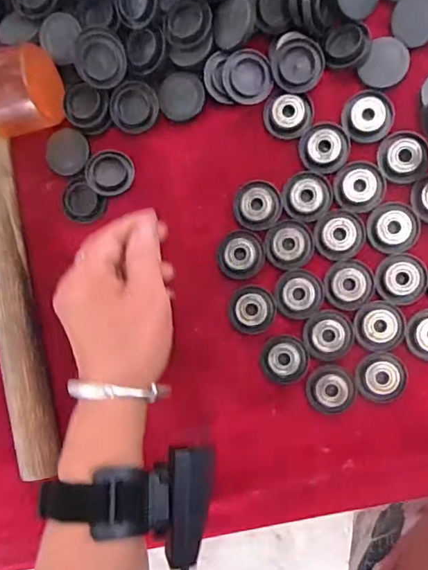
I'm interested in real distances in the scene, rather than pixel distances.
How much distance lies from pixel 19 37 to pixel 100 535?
1.095 ft

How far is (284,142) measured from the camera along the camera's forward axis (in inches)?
14.30

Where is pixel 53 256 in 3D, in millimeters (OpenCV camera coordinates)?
(-115, -20, 389)

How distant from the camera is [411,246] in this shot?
1.101 ft

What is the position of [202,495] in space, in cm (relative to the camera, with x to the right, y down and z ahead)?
(-0.6, 12.9, 31.6)

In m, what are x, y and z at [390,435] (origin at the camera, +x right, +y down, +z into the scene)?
(0.119, 0.102, 0.343)

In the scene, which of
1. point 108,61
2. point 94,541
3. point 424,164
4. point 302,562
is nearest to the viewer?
point 94,541

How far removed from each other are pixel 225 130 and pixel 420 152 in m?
0.132

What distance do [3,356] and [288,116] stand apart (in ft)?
0.835

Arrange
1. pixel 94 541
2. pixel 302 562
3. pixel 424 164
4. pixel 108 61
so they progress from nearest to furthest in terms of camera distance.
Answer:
1. pixel 94 541
2. pixel 424 164
3. pixel 108 61
4. pixel 302 562

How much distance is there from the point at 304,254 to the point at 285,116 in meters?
0.094

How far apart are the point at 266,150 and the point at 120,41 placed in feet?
0.397

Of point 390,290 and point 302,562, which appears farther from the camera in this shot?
point 302,562

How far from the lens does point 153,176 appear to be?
379mm

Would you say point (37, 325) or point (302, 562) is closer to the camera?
point (37, 325)

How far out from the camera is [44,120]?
1.207 feet

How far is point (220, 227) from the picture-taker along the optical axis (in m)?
0.372

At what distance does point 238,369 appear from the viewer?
36.7 cm

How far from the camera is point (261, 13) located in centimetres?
34.1

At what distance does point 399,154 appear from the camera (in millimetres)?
334

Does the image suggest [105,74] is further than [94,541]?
Yes

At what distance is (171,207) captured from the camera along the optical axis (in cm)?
37.4

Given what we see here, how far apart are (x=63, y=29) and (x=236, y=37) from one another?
12.1 cm
